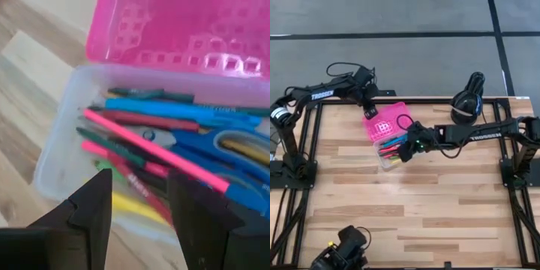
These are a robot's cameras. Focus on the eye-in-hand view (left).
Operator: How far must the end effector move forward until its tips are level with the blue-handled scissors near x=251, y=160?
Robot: 6.4 centimeters from the fingertips.
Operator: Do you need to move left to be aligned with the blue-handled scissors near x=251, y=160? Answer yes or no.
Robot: No
